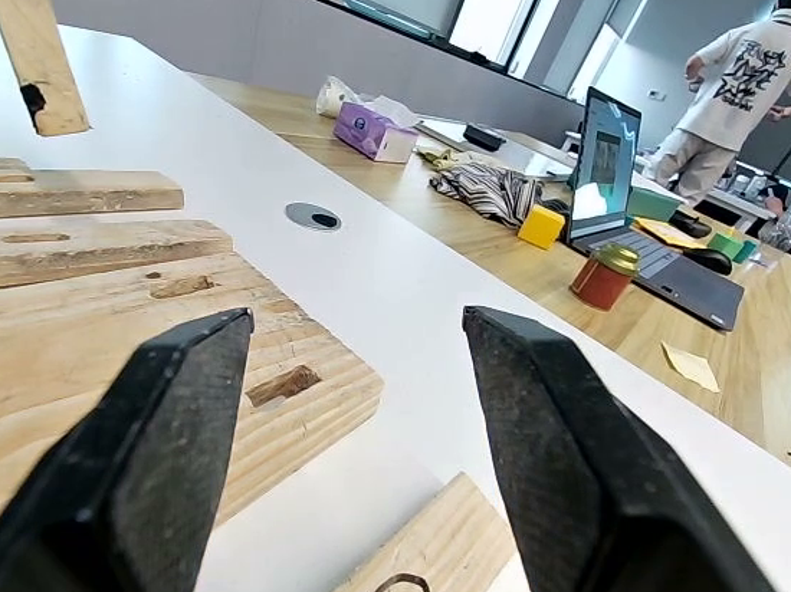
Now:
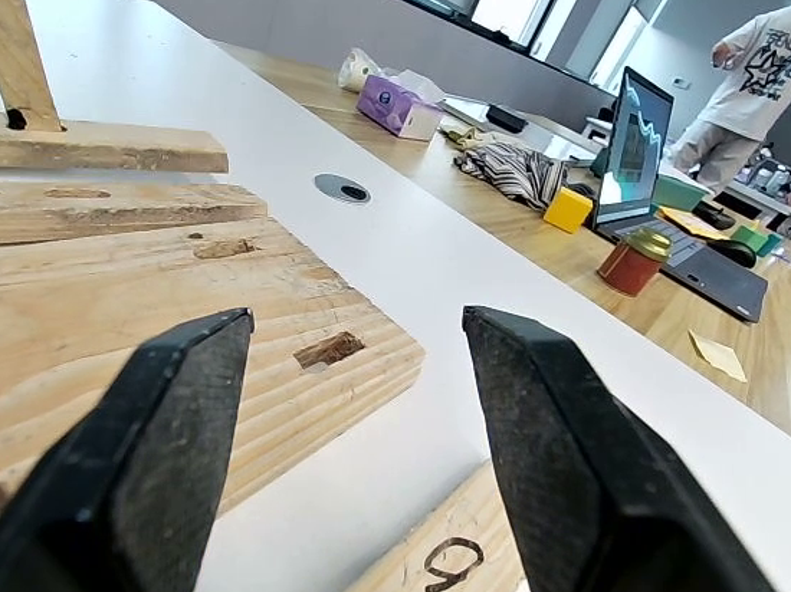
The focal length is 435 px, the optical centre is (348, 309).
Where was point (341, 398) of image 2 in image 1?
[292, 435]
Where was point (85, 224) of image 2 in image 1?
[43, 268]
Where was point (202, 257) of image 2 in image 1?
[159, 297]
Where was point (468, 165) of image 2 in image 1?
[443, 186]
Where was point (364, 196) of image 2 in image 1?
[335, 223]
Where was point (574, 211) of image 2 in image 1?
[547, 228]
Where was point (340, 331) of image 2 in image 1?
[296, 365]
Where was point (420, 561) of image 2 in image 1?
out of view
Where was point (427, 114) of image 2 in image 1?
[402, 137]
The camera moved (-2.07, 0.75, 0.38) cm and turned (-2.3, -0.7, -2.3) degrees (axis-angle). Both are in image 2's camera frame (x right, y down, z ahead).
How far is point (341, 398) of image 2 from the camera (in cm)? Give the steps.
Match in image 1: (292, 435)
Lens distortion: small
Without the rotation = (292, 435) rotated by (2.3, 0.7, 2.3) degrees = (293, 414)
Disparity in x = 293 - 341 = -48 px
Pixels from centre = 293 - 348 = -55 px
Depth = (focal length * move right - pixels from centre * move ahead) / disparity = (435 * (-2.07) - (-55) * 0.38) / (-48) = (-900.45 - (-20.9)) / (-48) = -879.55 / (-48) = 18.3 cm
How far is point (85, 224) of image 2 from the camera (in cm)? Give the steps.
Match in image 1: (43, 268)
Lens distortion: small
Without the rotation = (43, 268) rotated by (2.3, 0.7, 2.3) degrees = (52, 239)
Disparity in x = 52 - 85 = -33 px
Pixels from centre = 52 - 348 = -296 px
Depth = (focal length * move right - pixels from centre * move ahead) / disparity = (435 * (-2.07) - (-296) * 0.38) / (-33) = (-900.45 - (-112.48)) / (-33) = -787.97 / (-33) = 23.9 cm
